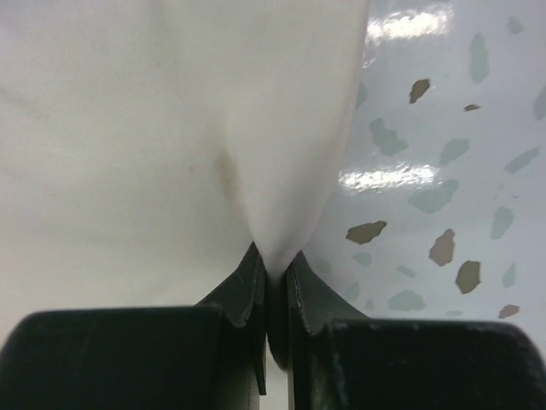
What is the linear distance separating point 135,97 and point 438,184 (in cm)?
13.6

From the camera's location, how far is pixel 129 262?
0.170 meters

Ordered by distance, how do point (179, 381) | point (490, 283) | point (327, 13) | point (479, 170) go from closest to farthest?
point (179, 381)
point (327, 13)
point (479, 170)
point (490, 283)

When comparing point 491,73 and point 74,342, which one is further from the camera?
point 491,73

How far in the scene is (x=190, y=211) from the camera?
0.157m

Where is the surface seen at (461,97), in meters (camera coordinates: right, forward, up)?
(0.074, 0.135, 0.046)

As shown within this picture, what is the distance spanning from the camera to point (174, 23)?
0.125m

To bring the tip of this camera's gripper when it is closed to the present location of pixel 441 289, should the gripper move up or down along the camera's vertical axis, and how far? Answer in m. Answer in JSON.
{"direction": "down", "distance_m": 0.023}

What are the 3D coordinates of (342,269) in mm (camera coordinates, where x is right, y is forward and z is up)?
(32, 173, -30)

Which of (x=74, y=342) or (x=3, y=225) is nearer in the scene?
(x=74, y=342)

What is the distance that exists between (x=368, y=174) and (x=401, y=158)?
16 millimetres

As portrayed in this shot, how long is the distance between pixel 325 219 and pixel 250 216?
0.118 ft

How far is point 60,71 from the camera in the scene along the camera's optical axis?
0.133m

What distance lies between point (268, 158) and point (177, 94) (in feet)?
0.149

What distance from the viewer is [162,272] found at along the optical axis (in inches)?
6.78

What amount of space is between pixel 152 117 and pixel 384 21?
0.325 feet

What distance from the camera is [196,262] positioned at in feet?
0.553

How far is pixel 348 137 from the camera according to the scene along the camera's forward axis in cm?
14.3

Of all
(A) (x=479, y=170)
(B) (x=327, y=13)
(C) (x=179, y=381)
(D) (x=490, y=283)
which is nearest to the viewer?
(C) (x=179, y=381)

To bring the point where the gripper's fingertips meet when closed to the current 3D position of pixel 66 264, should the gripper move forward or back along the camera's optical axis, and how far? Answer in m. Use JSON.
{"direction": "forward", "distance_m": 0.022}

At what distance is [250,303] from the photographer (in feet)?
0.265

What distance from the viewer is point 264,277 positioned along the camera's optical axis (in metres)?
0.104

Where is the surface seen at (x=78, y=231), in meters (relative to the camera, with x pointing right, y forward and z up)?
(-0.099, 0.163, -0.010)

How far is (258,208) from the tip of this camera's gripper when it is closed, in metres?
0.021

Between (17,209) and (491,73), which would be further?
(17,209)

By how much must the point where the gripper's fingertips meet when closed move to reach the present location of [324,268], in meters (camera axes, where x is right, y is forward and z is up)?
(0.024, 0.024, -0.012)

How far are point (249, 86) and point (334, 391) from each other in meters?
0.125
